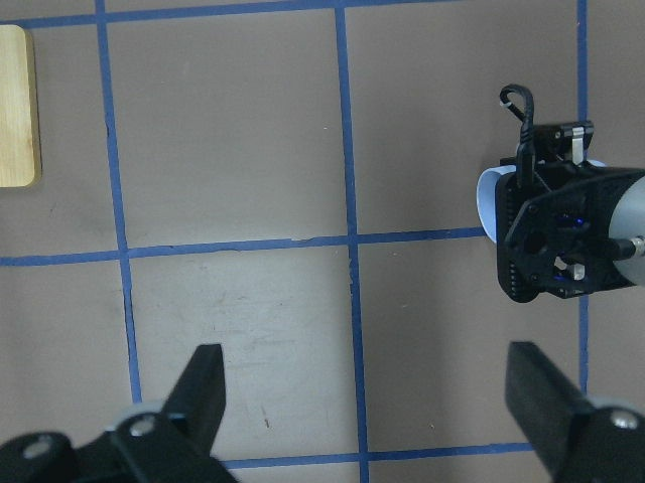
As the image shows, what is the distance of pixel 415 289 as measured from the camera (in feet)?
1.64

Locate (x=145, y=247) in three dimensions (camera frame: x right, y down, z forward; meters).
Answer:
(-0.195, 0.008, 0.497)

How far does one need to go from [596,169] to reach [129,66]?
43.5 centimetres

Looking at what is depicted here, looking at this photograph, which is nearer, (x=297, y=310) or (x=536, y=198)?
(x=536, y=198)

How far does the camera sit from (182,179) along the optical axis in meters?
0.49

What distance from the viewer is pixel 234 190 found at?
1.612 ft

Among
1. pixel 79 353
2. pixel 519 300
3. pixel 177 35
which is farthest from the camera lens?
pixel 79 353

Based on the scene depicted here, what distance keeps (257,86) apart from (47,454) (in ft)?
1.44

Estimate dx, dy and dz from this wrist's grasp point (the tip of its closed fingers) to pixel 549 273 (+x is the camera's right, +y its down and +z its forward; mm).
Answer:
(128, -17, 141)

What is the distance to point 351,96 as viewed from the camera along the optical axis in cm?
48.2

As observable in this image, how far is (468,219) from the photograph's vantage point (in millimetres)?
493

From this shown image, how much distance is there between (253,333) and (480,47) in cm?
37.8

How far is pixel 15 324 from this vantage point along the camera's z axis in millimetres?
505

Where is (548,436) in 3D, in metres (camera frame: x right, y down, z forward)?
(0.054, 0.048, 0.116)

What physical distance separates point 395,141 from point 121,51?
293mm

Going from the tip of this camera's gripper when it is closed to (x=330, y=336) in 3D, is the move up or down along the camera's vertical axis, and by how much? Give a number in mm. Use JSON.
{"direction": "down", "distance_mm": 65}

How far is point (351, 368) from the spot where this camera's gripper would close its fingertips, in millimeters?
364

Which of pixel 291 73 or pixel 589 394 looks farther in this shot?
pixel 589 394

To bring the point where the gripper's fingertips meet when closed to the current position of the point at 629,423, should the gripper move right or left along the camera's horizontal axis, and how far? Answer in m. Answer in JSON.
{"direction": "right", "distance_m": 0.050}

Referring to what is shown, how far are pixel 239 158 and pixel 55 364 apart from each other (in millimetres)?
300

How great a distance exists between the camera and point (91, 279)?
19.69 inches

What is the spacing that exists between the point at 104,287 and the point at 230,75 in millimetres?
259

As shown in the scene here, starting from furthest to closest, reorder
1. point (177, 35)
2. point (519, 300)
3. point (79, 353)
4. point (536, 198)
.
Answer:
point (79, 353)
point (177, 35)
point (519, 300)
point (536, 198)

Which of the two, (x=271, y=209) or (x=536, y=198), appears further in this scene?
(x=271, y=209)

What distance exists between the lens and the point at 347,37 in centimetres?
47.6

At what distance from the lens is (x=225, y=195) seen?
492mm

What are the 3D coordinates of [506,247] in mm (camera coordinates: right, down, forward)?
(112, 5, 300)
